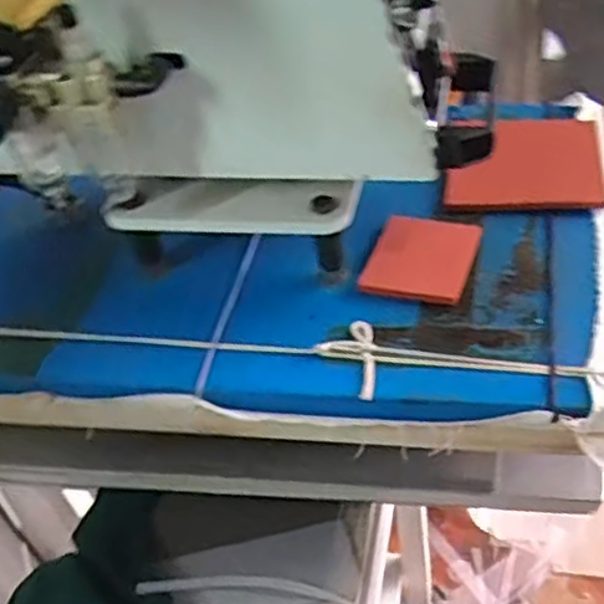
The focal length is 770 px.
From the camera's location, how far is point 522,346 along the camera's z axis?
532 millimetres

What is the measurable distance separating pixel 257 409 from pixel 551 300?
23.3 cm

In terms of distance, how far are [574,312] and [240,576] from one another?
351 mm

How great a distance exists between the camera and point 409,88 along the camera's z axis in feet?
1.640

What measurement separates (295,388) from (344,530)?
0.210 meters

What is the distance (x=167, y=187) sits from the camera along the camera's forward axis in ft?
1.948

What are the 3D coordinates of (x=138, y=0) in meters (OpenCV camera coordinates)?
(-0.097, -0.182, 0.500)

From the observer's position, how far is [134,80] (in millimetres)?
503

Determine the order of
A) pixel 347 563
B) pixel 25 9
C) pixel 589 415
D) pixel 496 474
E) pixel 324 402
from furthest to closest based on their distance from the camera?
pixel 347 563
pixel 496 474
pixel 324 402
pixel 589 415
pixel 25 9

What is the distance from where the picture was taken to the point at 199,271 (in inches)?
25.40

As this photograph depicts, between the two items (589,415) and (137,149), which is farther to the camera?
(137,149)

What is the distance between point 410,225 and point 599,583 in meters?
1.048

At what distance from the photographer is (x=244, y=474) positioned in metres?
0.654

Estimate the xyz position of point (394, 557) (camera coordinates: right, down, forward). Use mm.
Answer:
(152, 421, 1234)

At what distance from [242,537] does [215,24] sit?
17.03 inches

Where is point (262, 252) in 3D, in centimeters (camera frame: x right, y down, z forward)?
(-2.8, -3.6, 59.9)

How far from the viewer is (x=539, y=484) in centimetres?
58.6

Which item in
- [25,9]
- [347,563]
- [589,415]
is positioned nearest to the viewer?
[25,9]

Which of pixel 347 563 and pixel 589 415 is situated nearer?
pixel 589 415

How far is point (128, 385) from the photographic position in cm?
57.2

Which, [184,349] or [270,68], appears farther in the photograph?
[184,349]

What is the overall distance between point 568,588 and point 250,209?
1118 mm

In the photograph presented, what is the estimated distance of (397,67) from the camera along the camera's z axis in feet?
1.603
